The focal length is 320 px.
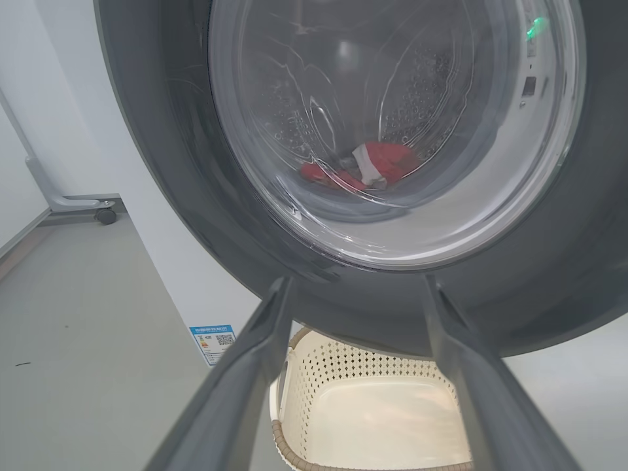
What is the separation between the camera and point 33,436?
0.517 meters

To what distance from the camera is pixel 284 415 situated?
369mm

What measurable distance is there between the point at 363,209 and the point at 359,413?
309mm

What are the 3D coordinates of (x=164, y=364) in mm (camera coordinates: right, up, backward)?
(-261, -228, -598)

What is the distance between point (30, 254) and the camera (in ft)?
3.107

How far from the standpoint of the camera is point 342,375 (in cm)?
49.8

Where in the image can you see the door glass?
[392, 131]

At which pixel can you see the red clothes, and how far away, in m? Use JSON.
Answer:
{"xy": [385, 163], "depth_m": 0.409}

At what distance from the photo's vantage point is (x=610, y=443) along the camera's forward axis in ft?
1.265

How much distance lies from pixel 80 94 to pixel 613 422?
2.507 feet

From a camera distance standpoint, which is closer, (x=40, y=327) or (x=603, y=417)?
(x=603, y=417)

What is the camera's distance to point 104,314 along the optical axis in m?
0.720

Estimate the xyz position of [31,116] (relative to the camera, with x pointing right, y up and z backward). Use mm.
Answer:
(-708, 301, -852)

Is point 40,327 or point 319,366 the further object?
point 40,327

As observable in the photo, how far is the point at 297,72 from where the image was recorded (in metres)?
0.348

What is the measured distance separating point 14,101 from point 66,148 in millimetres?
150

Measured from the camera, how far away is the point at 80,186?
3.184 feet

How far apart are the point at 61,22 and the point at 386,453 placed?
58.4 cm

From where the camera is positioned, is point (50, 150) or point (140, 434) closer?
point (140, 434)
